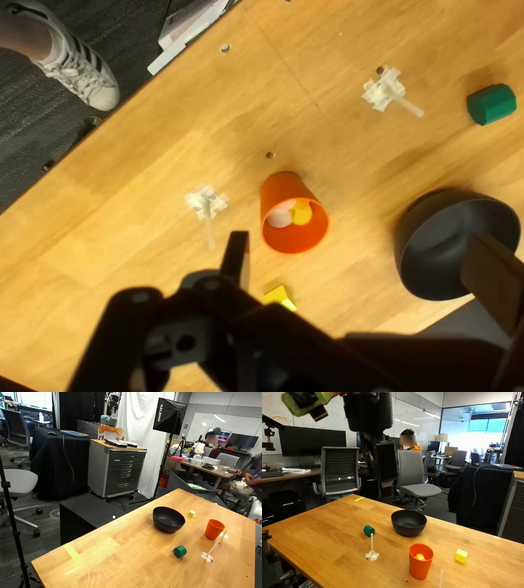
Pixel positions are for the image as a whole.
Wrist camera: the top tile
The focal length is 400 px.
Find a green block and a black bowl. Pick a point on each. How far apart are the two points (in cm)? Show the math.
Green block: pixel (493, 104), depth: about 45.3 cm
Black bowl: pixel (431, 255), depth: about 60.1 cm
Difference across the image: about 19.5 cm
Depth difference = 60.1 - 45.3 = 14.8 cm
Straight-line distance = sqrt(difference across the image^2 + depth difference^2) = sqrt(19.5^2 + 14.8^2) = 24.5 cm
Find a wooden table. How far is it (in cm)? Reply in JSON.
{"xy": [93, 229], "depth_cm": 49.7}
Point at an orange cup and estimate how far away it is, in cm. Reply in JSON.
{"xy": [281, 187], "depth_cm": 45.6}
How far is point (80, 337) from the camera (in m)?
0.585
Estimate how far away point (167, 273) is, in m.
0.552
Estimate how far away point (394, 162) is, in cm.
51.8
